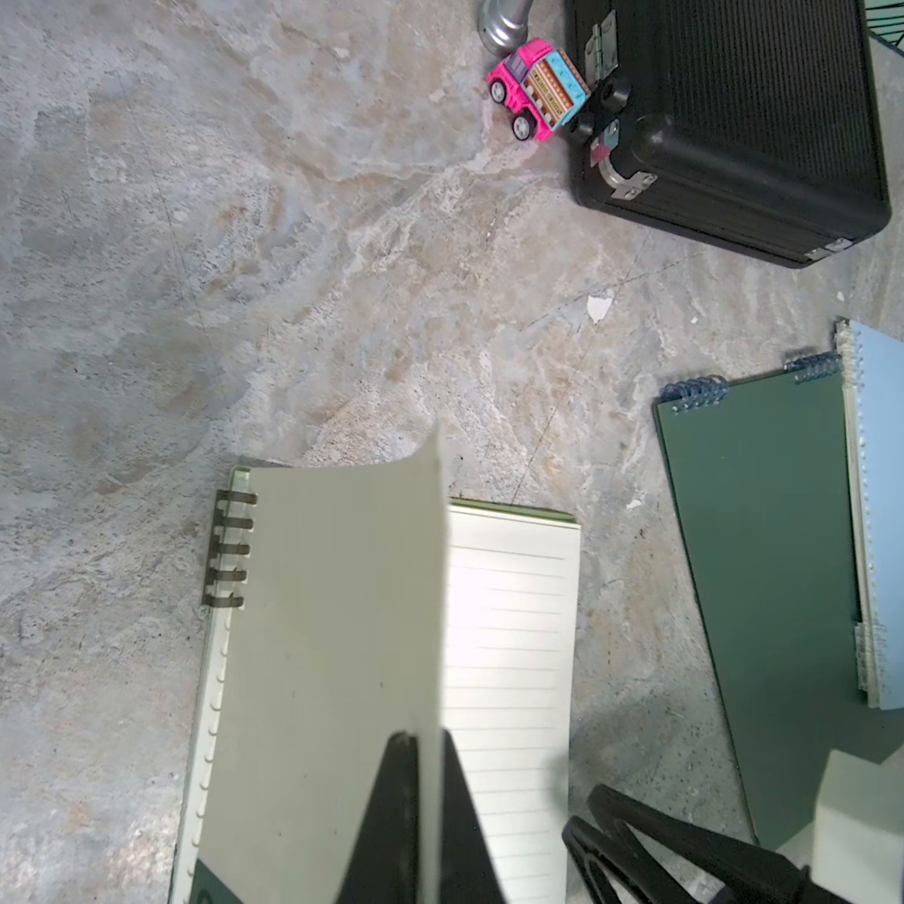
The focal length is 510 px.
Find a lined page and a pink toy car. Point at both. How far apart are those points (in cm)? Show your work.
Lined page: at (511, 554), depth ≈ 26.6 cm
Pink toy car: at (536, 83), depth ≈ 27.0 cm
Offset across the image ≈ 23.5 cm
Depth offset = 27.0 - 26.6 = 0.4 cm
Total distance = sqrt(offset across the image^2 + depth offset^2) = sqrt(23.5^2 + 0.4^2) = 23.5 cm
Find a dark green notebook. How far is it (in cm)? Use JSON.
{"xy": [752, 447], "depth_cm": 34.0}
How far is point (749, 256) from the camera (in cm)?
35.8
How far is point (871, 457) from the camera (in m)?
0.376
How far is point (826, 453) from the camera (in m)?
0.366
